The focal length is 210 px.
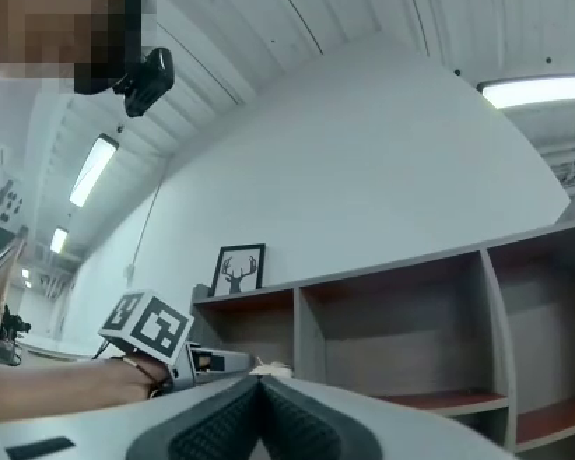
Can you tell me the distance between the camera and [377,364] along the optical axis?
0.34 m

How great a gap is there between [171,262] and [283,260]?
661 millimetres

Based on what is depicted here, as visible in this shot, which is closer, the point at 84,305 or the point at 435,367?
the point at 435,367

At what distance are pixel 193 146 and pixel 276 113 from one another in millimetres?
902

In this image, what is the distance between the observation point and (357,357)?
0.37m

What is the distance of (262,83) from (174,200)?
1108 mm

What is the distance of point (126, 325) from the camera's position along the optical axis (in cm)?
15.8

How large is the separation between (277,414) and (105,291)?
2.09 metres

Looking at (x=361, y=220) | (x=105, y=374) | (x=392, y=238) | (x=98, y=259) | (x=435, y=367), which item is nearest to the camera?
(x=105, y=374)

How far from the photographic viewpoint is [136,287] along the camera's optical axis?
3.455ft

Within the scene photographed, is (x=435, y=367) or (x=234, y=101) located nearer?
(x=435, y=367)

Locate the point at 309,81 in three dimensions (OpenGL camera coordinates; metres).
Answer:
(0.148, 0.878, -1.173)

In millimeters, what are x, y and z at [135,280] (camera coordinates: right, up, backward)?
(-972, -291, -1112)

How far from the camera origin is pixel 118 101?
1442 mm

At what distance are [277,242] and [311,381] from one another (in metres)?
0.41

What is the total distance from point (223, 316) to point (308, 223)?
0.38 meters

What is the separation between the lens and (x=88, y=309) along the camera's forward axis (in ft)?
5.04

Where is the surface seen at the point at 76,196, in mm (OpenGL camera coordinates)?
(-2317, 503, -1720)

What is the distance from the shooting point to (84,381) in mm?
111

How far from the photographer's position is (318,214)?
63.2 cm

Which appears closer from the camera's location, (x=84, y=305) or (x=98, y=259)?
(x=84, y=305)

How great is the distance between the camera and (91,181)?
5.269 feet

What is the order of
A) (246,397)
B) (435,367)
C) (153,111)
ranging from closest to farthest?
(246,397)
(435,367)
(153,111)
